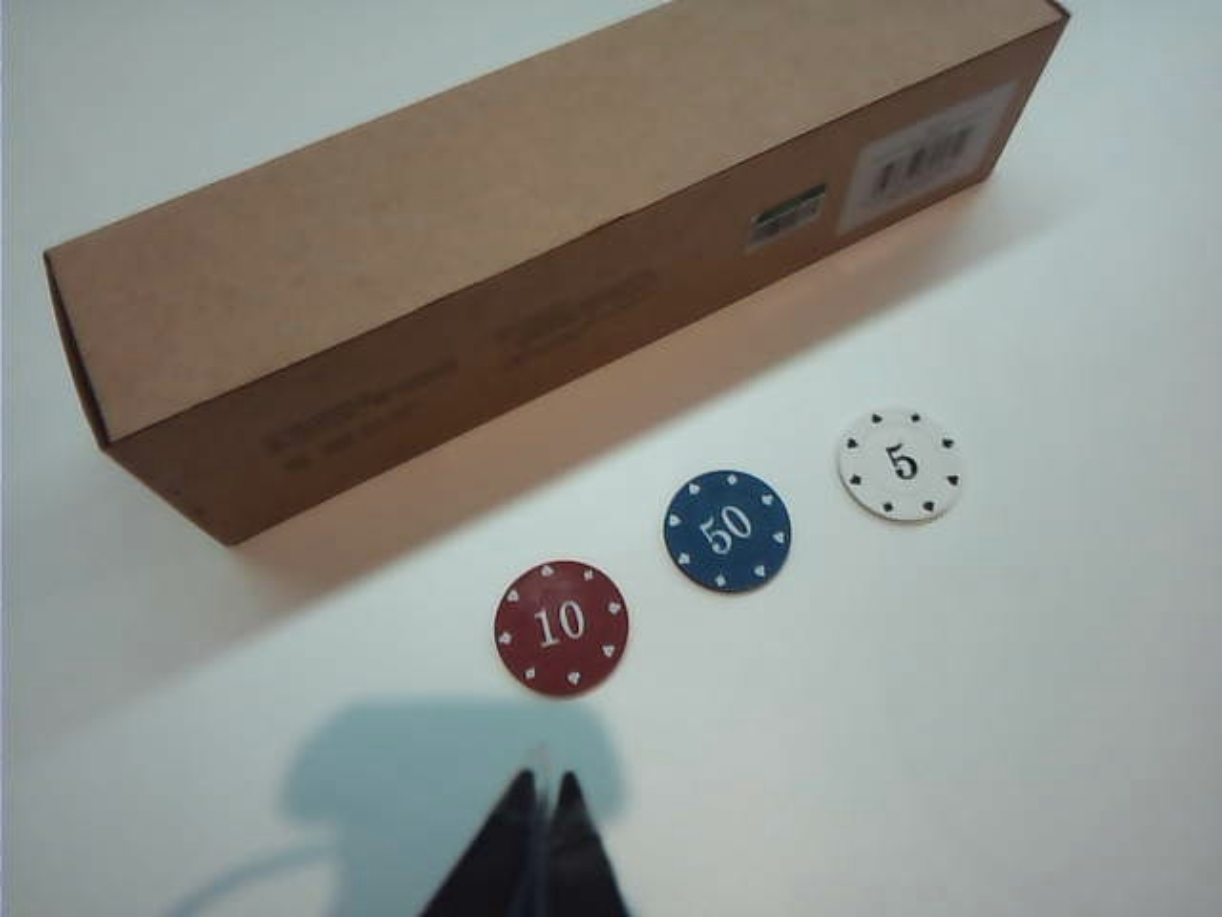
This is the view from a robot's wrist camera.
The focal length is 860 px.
the white chip seen at (902, 469) aperture needed ... 3.8 centimeters
the red chip seen at (562, 616) aperture needed ... 3.8 centimeters
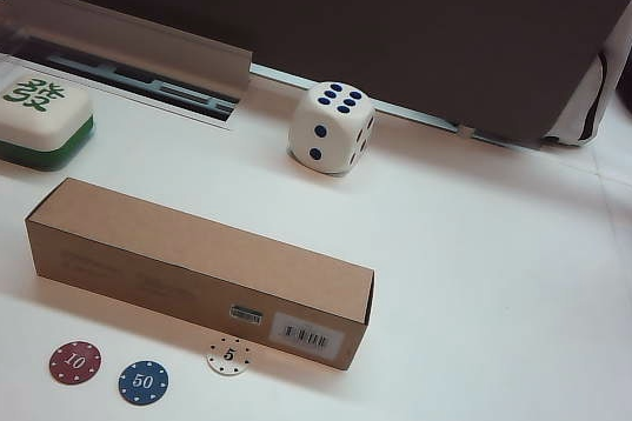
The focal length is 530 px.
the blue chip seen at (144, 380) aperture needed ... 3.8 centimeters
the large die seen at (332, 119) aperture needed ... 9.4 centimeters
